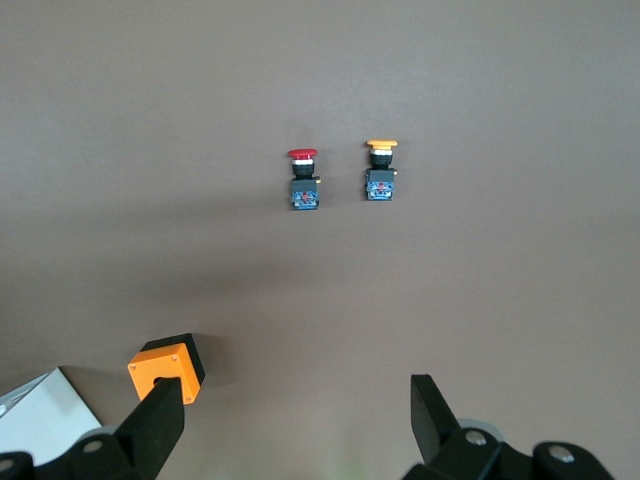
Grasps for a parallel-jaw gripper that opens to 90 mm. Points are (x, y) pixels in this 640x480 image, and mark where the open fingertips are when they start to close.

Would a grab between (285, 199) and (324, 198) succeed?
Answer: Yes

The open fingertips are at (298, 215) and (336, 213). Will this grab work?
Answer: No

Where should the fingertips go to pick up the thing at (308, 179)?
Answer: [[284, 180], [326, 178]]

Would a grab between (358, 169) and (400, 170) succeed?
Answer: Yes

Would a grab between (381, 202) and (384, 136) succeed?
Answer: Yes

